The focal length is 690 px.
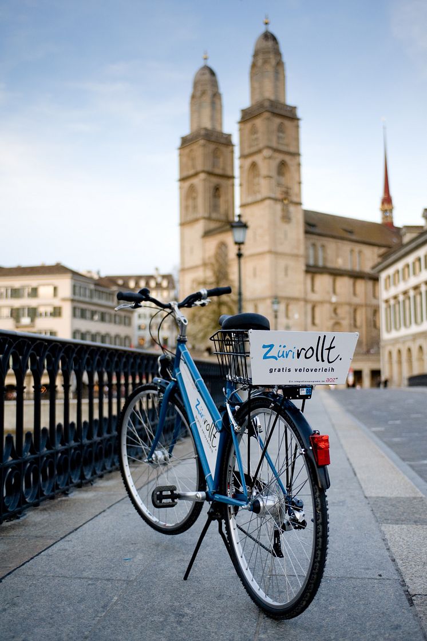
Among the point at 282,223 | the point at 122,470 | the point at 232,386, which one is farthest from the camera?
the point at 282,223

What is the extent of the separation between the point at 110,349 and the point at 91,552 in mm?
2839

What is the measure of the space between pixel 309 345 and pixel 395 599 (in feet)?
3.63

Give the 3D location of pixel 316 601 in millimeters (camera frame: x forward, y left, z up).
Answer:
(2828, -426, -1162)

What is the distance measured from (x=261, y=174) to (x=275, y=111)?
739cm

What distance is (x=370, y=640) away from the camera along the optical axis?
95.3 inches

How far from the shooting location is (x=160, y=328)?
4.49m

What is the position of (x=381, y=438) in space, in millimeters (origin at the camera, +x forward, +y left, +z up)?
(9820, -2407, -1698)

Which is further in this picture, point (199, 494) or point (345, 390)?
point (345, 390)

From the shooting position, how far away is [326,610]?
2723 millimetres

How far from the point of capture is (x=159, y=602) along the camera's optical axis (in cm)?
284

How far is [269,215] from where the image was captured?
251 feet

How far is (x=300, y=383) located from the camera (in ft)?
8.90

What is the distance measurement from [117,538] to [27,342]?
1415mm

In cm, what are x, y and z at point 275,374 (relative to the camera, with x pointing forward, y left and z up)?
(267, -24, -21)

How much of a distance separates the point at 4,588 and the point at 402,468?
4436mm

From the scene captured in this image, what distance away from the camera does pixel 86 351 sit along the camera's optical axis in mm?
5652

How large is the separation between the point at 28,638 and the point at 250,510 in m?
0.99

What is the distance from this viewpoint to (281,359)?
2.69 m

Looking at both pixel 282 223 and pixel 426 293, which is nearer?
pixel 426 293

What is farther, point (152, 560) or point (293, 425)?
point (152, 560)

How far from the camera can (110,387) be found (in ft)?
20.9

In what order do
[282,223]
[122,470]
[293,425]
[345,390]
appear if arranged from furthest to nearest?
[282,223]
[345,390]
[122,470]
[293,425]
